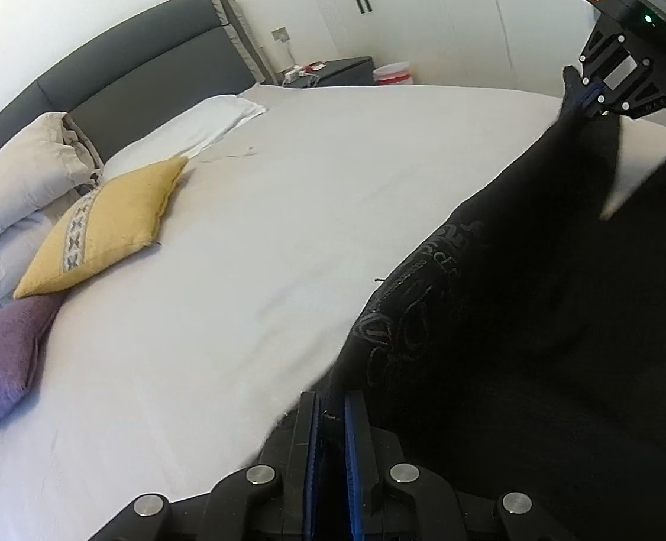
The spot at (225, 35) — depth in cm?
142.4 cm
The spot at (307, 70) — depth in cm?
172.3 cm
The spot at (283, 167) — depth in cm?
67.2 cm
